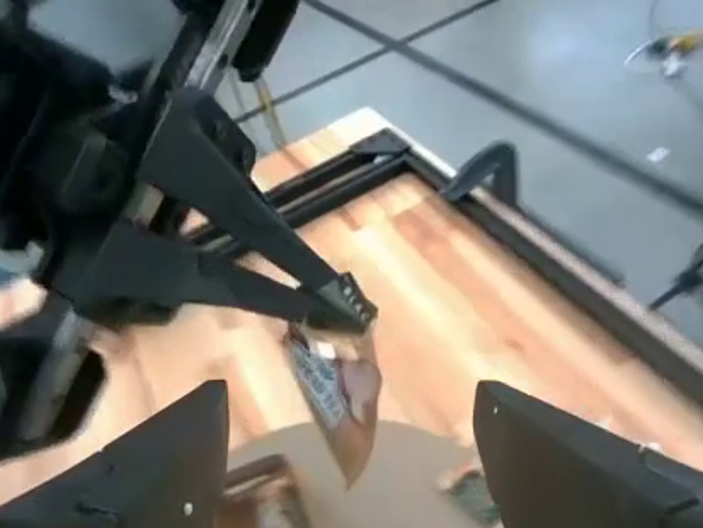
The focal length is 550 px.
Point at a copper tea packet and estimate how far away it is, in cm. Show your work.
Pixel: (334, 360)
Edge pixels: (312, 408), (380, 383)
Size in the image = sqrt((380 - 312)^2 + (408 - 383)^2) = 72 px
Real size ≈ 2.4 cm
Depth = focal length * real size / size in the image = 550 * 2.4 / 72 = 18.3 cm
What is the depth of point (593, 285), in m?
0.49
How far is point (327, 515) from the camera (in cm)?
42.8
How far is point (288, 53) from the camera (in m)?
3.10
